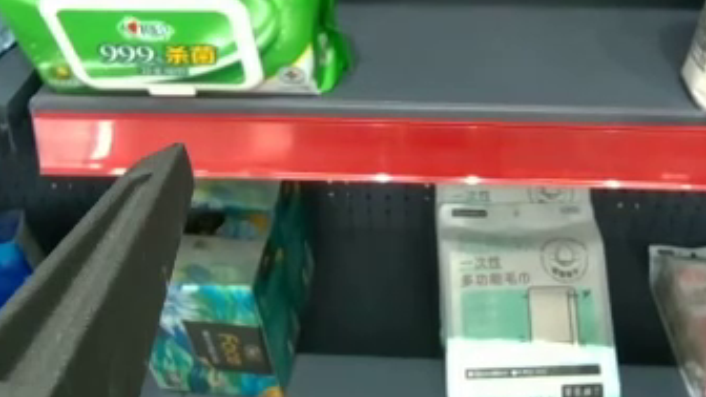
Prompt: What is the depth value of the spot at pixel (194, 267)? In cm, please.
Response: 60.1cm

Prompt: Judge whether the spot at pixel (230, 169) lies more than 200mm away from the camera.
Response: yes

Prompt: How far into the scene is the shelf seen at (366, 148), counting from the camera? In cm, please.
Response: 42.4cm

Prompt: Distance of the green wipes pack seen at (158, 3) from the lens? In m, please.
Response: 0.379m

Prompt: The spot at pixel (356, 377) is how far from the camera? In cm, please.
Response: 72.7cm

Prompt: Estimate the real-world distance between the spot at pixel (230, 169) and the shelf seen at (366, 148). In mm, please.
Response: 85mm

